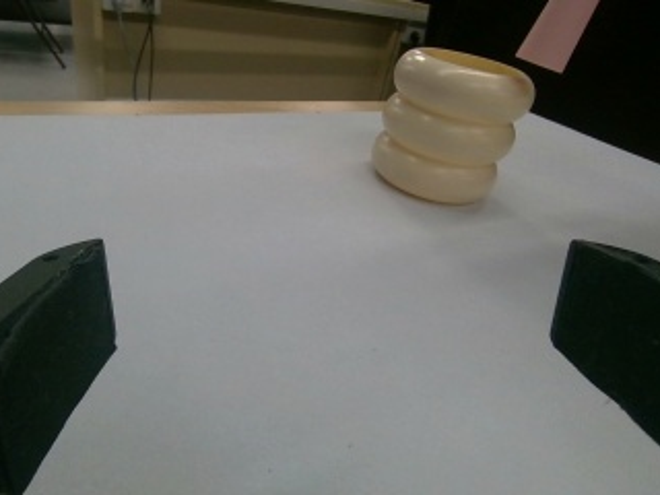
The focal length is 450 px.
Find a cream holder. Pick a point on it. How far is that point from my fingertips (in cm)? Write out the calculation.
Where the fingertips would meet: pixel (324, 255), depth ≈ 11.2 cm
Cream holder: pixel (463, 97), depth ≈ 30.4 cm
Ahead = object depth - fingertip depth = 30.4 - 11.2 = 19.2 cm
Right of the fingertips ≈ 11.2 cm
Down from the fingertips ≈ -10.4 cm
Distance = √(ahead² + right² + down²) = √(19.2² + 11.2² + (-10.4)²) = 24.5 cm
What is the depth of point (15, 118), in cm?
34.9
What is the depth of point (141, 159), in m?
0.329
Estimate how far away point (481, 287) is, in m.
0.264
